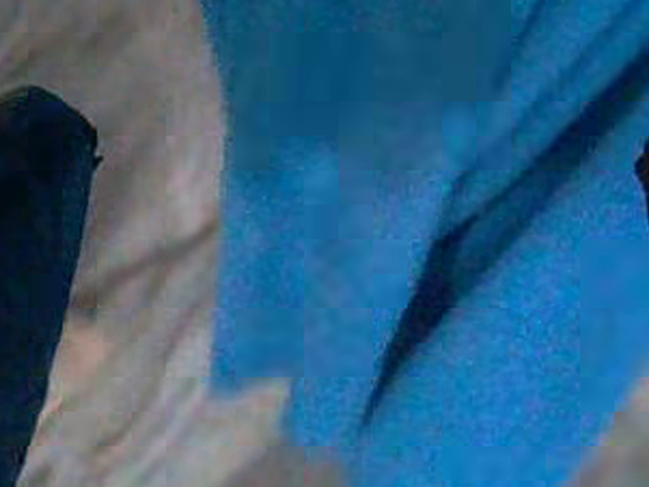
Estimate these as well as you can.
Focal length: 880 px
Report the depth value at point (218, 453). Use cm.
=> 71.9
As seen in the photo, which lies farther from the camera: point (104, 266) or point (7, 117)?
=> point (104, 266)
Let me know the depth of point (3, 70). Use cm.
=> 87.2
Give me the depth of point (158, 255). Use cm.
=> 79.3
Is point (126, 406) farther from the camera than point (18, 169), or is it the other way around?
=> point (126, 406)
